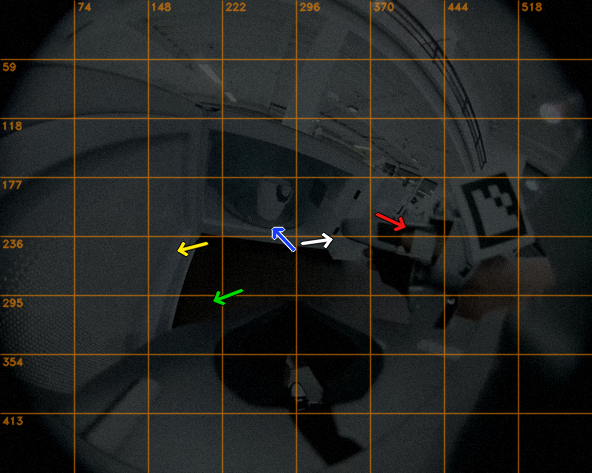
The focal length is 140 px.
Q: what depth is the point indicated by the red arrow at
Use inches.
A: Approx. 4.7 inches
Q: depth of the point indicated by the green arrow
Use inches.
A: Approx. 7.1 inches
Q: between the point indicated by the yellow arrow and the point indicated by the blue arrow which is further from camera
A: The point indicated by the blue arrow
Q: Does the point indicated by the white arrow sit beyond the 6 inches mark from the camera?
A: Yes
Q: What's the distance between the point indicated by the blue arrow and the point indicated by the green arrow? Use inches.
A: Approx. 7.2 inches
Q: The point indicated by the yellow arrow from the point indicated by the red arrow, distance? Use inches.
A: Approx. 11.3 inches
